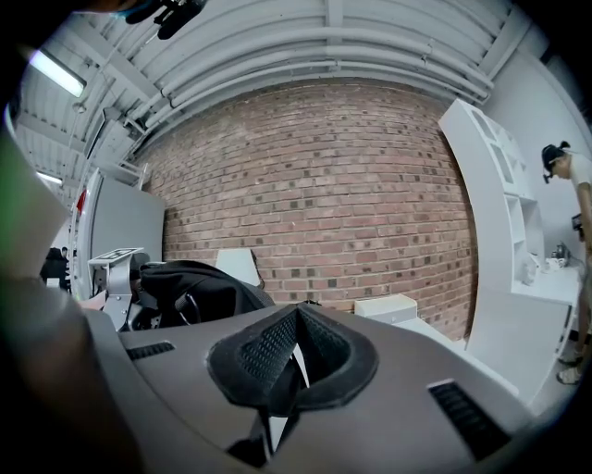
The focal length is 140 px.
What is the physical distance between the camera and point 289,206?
731mm

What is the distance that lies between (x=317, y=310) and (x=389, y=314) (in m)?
0.568

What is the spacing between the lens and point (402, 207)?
0.642 meters

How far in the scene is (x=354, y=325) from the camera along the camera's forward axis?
71mm

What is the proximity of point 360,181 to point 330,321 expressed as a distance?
77.0cm

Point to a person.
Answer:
(585, 214)

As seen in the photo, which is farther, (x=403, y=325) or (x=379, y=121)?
(x=379, y=121)

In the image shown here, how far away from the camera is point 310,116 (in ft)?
2.586

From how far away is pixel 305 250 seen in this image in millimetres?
693

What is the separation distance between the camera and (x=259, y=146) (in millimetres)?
810

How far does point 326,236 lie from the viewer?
68.5 centimetres

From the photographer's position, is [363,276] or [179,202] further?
[179,202]

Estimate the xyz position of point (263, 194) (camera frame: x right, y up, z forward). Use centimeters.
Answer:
(-19.3, 22.2, 76.2)

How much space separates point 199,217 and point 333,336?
1.025 meters

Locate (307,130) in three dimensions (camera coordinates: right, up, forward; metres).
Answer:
(0.067, 0.660, 0.775)

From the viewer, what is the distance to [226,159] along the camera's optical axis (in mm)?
840

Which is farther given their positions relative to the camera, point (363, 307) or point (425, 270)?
point (425, 270)

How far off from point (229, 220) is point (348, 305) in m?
0.798
